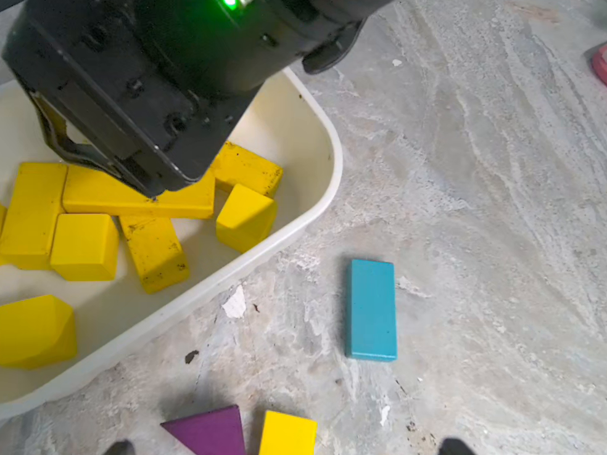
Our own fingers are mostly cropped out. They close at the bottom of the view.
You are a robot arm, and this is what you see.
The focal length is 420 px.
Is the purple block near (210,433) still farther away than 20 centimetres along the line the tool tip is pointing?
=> Nope
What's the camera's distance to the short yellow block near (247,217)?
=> 26.2 centimetres, roughly.
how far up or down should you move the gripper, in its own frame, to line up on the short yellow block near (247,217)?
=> For the arm to point straight at the short yellow block near (247,217), its up/down shift in the gripper frame is 3.0 centimetres down.
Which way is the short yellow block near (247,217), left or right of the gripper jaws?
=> Looks like left.
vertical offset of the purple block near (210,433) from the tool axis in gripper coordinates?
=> The TCP, moving up or down in the gripper's frame to center on the purple block near (210,433), needs to go 10.2 centimetres down.
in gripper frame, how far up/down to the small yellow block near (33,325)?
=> The gripper's vertical error to the small yellow block near (33,325), expressed in its own frame, is 6.1 centimetres down.
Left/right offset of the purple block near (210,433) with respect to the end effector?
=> It's 4.0 centimetres to the left.
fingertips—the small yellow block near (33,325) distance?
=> The small yellow block near (33,325) is 18.8 centimetres away.
